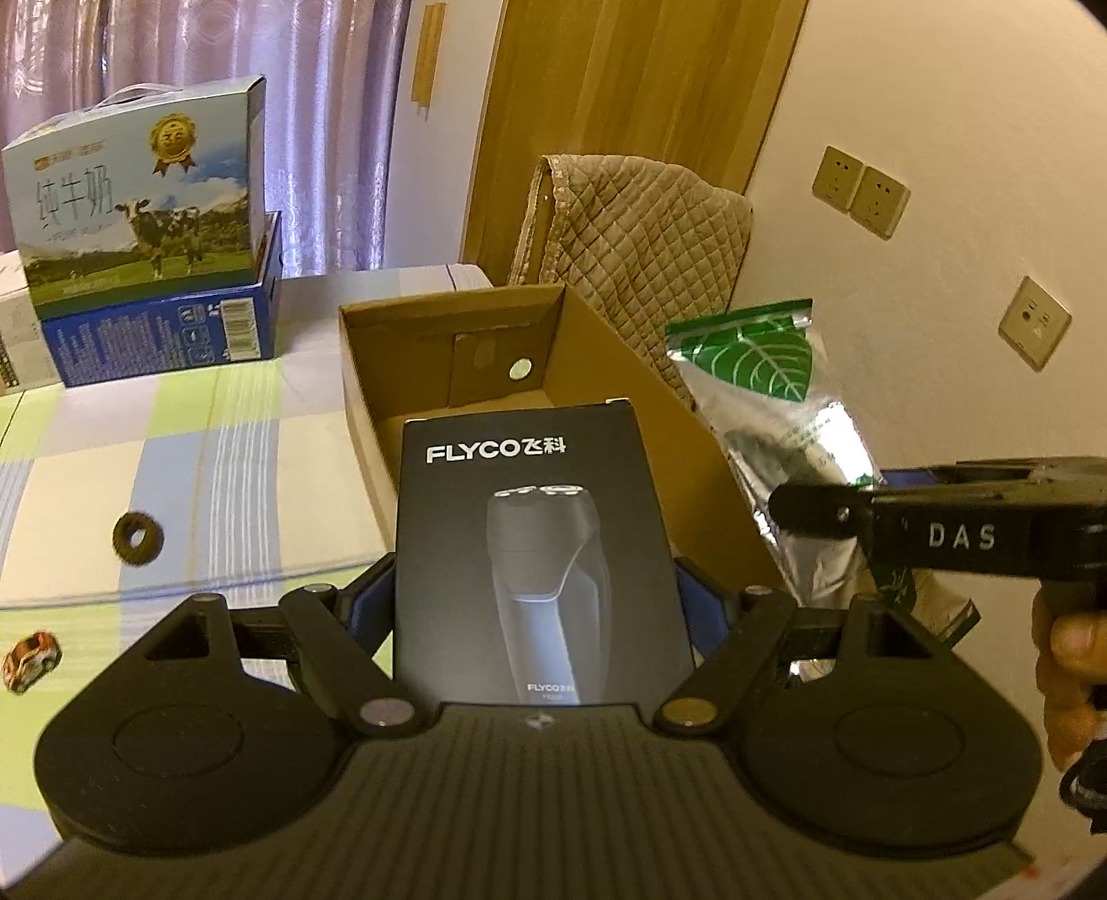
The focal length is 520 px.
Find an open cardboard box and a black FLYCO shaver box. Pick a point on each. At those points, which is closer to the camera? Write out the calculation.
Open cardboard box: at (443, 339), depth ≈ 44.3 cm
Black FLYCO shaver box: at (537, 554), depth ≈ 13.4 cm
Compare the depths: 13.4 < 44.3
Answer: black FLYCO shaver box
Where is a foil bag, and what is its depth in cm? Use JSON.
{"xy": [775, 429], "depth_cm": 19.9}
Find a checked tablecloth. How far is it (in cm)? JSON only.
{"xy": [208, 450], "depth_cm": 40.4}
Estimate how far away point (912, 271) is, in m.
0.562
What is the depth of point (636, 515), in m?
0.142
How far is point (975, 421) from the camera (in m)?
0.511
